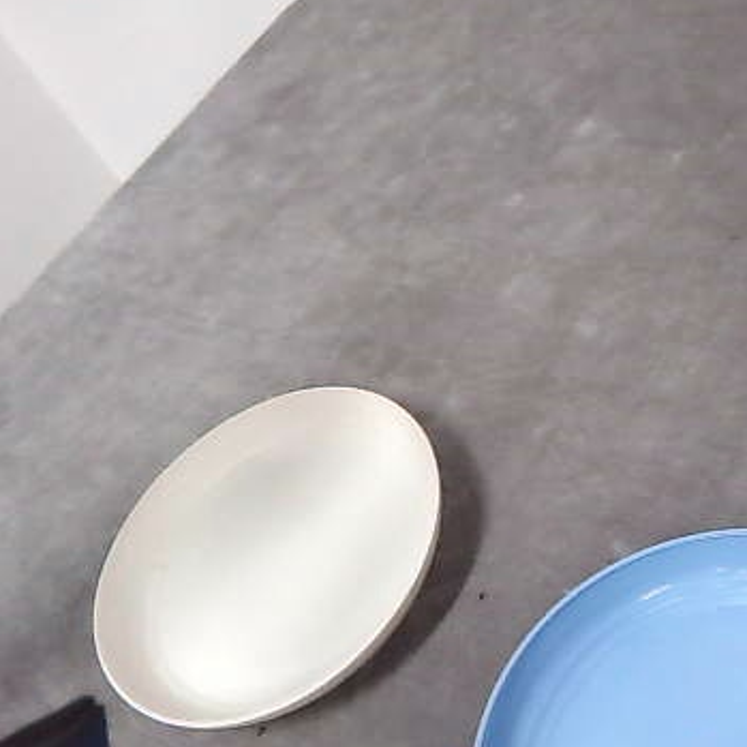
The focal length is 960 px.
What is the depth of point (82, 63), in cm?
128.3
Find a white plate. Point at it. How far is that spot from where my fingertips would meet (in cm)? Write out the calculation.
Where the fingertips would meet: at (467, 725), depth ≈ 12.3 cm
White plate: at (275, 551), depth ≈ 51.3 cm
Forward = object depth − fingertip depth = 51.3 − 12.3 = 39.0 cm
Right of the fingertips ≈ -10.0 cm
Down from the fingertips ≈ 0.1 cm
Distance = √(forward² + right² + down²) = √(39.0² + (-10.0)² + 0.1²) = 40.3 cm
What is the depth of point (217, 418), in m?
0.61
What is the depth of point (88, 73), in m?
1.29
